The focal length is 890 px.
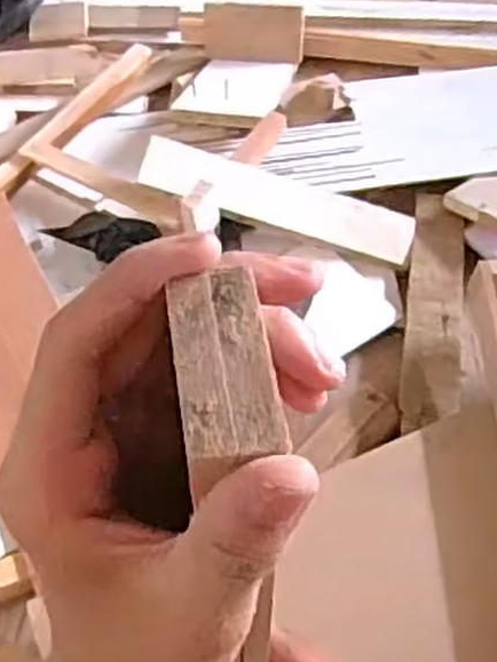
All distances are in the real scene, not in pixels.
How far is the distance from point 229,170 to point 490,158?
1.114ft

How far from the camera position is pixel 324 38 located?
4.294ft

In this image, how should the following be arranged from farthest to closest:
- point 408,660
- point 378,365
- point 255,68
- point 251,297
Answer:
point 255,68, point 378,365, point 408,660, point 251,297

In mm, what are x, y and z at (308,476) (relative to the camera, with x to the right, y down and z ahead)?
(12, 29, 182)

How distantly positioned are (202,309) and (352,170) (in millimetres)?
956

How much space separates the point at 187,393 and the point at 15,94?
1.17 metres

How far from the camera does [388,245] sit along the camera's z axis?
105.1 cm

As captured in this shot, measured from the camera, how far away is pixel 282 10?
1.27 m

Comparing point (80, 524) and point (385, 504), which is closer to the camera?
point (80, 524)

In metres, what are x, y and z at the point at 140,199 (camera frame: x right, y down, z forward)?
(-0.125, -0.153, 1.021)

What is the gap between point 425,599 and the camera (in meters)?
0.79

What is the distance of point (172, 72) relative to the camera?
127.8 centimetres

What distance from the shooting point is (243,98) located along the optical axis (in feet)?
3.83

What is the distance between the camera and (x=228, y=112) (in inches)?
44.89

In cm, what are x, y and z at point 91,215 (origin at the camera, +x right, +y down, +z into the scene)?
(-19.3, -14.2, 108.2)

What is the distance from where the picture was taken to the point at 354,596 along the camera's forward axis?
801 millimetres

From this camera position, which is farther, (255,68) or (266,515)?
(255,68)

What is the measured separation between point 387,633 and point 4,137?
82.5cm

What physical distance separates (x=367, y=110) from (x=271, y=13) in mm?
213

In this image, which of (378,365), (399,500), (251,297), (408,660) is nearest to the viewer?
(251,297)

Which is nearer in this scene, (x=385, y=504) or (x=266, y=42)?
(x=385, y=504)

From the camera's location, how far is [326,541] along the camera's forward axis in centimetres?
83.0

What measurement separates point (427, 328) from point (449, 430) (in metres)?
0.16
